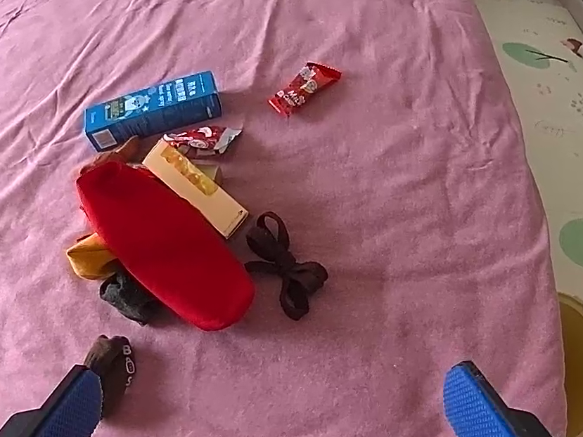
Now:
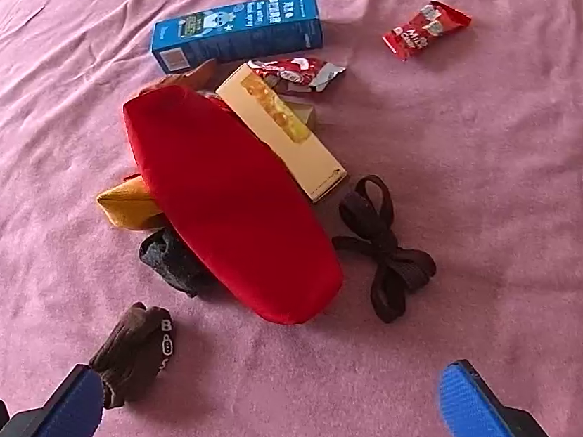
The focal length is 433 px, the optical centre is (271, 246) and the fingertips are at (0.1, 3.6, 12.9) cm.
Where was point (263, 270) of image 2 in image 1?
[195, 291]
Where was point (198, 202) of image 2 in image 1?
[143, 248]
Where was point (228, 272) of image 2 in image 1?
[172, 297]
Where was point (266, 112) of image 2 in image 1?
[182, 174]
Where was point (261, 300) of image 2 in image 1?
[198, 313]
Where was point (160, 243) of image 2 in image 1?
[115, 283]
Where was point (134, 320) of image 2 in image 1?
[102, 348]
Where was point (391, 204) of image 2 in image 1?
[286, 231]
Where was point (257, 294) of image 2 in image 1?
[195, 310]
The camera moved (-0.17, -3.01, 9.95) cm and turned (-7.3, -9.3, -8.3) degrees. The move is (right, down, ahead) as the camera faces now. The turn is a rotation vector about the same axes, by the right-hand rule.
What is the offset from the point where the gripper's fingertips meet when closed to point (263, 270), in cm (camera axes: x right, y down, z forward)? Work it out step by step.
Same point in image 1: (195, 291)
Lens distortion: small
With the camera's turn undone = (195, 291) rotated by (7.3, 9.3, 8.3) degrees = (264, 229)
Parallax in y = 229 − 270 = -41 px
Pixels from centre = 229 − 246 = -17 px
Depth = (focal length × move down − pixels from centre × move ahead) / parallax = (433 × (-3.01) − (-17) × 9.95) / (-41) = (-1303.33 − (-169.15)) / (-41) = -1134.18 / (-41) = 27.7 cm
Right of the camera = (x − centre x) × depth / focal length = (263 − 271) × 27.7 / 433 = -0.5 cm
Down from the camera = (y − centre y) × depth / focal length = (270 − 246) × 27.7 / 433 = 1.5 cm
Offset = (right, down, depth) − fingertips = (-0.5, 1.5, 27.7) − (0.1, 3.6, 12.9) = (-0.6, -2.1, 14.8) cm
Would closing now pinch that exact spot? no
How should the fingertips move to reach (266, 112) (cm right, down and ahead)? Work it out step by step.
Same point in image 1: (182, 174)
Lens distortion: small
With the camera's turn undone = (182, 174) rotated by (7.3, 9.3, 8.3) degrees = (267, 110)
Parallax in y = 110 − 112 = -2 px, too small to triangulate
Estimated depth ≈ 33.0 cm
Right of the camera ≈ -0.3 cm
Down from the camera ≈ -10.6 cm
Offset = (right, down, depth) − fingertips = (-0.3, -10.6, 33.0) − (0.1, 3.6, 12.9) = (-0.4, -14.2, 20.1) cm
Would closing now pinch that exact spot? no
